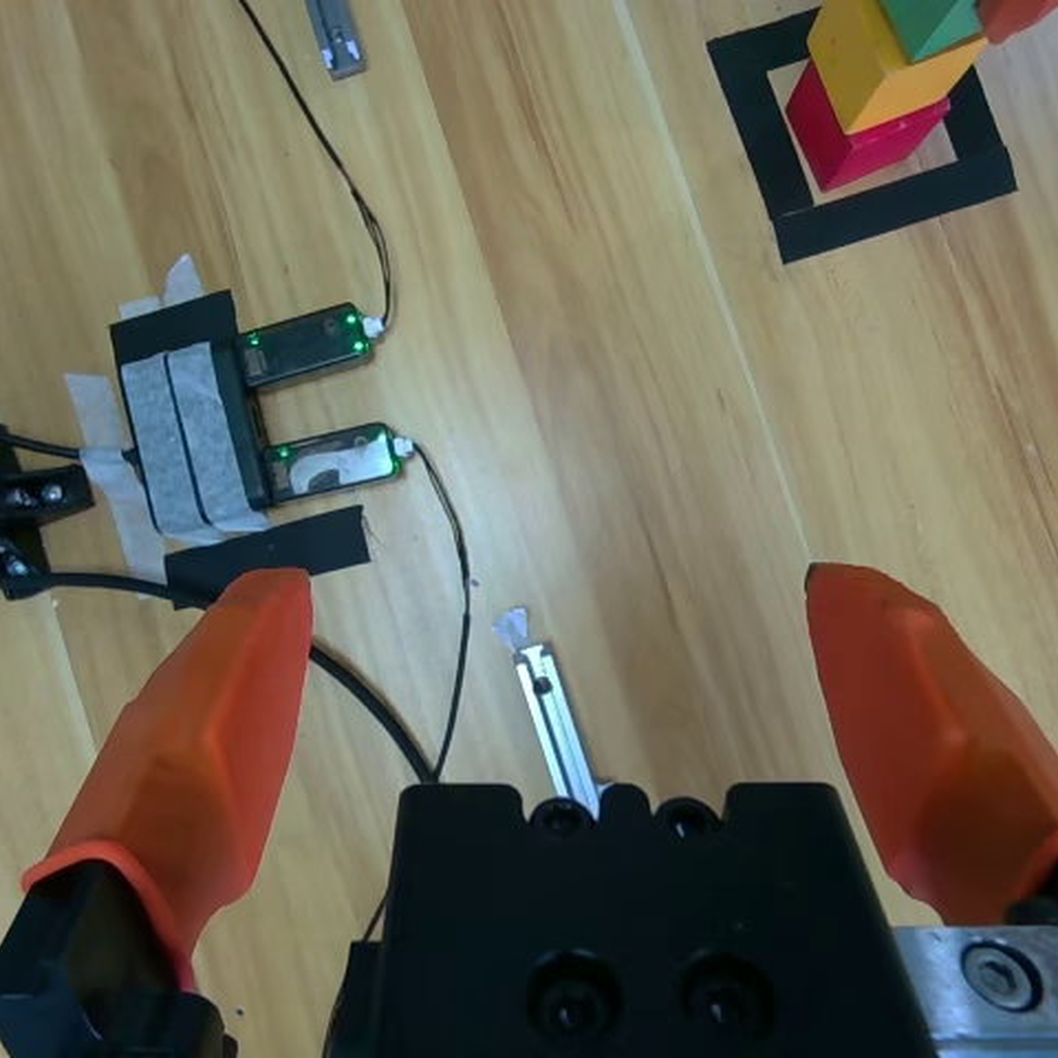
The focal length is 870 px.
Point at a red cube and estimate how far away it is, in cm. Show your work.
Pixel: (838, 155)
Opposite edges: (788, 118), (914, 151)
Size in the image = sqrt((914 - 788)^2 + (151 - 118)^2) = 130 px
True size: about 5.3 cm
Distance = focal length * true size / size in the image = 870 * 5.3 / 130 = 35.5 cm
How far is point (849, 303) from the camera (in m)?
0.361
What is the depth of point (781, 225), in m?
0.364
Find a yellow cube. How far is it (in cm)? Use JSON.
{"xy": [871, 82], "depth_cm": 29.0}
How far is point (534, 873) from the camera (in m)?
0.076
